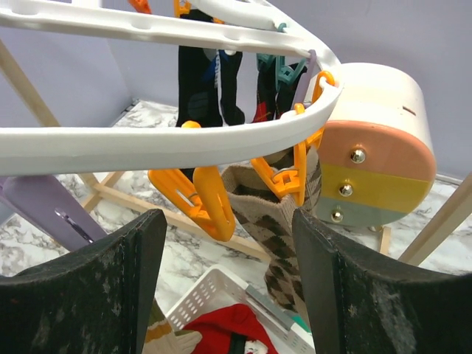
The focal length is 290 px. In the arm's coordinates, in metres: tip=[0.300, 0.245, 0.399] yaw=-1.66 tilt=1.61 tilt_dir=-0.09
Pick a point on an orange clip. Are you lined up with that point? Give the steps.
Orange clip: at (202, 199)
Going straight down, the gripper lands at: (226, 217)
Error right in the picture: about -0.009 m
Error up in the picture: about -0.006 m (measured in the arm's xy plane; from this camera angle, the point appears above the landing spot)
Picture right, in the arm's axes = (cos(yaw), sin(yaw)) = (cos(-1.66), sin(-1.66)) = (-0.089, -0.996)
Picture up, in the arm's axes = (-sin(yaw), cos(yaw)) = (0.996, -0.089)
Move = error right * picture right + error up * picture up = -0.009 * (-0.089, -0.996) + (-0.006) * (0.996, -0.089) = (-0.005, 0.009) m
Target = tip + move = (0.300, 0.245) + (-0.005, 0.009) = (0.295, 0.254) m
Distance to move = sqrt((-0.005)^2 + 0.009^2) = 0.010 m
Lined up (within 0.02 m)? 0.010 < 0.02, so yes
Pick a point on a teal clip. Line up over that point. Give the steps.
Teal clip: at (285, 75)
Going straight down, the gripper lands at: (226, 217)
Error right in the picture: about 0.053 m
Error up in the picture: about 0.191 m
Picture right, in the arm's axes = (cos(yaw), sin(yaw)) = (cos(-1.66), sin(-1.66)) = (-0.089, -0.996)
Picture up, in the arm's axes = (-sin(yaw), cos(yaw)) = (0.996, -0.089)
Move = error right * picture right + error up * picture up = 0.053 * (-0.089, -0.996) + 0.191 * (0.996, -0.089) = (0.186, -0.070) m
Target = tip + move = (0.300, 0.245) + (0.186, -0.070) = (0.486, 0.175) m
Distance to move = sqrt(0.186^2 + (-0.070)^2) = 0.199 m
Lined up before moving (within 0.02 m)? 0.199 >= 0.02, so no
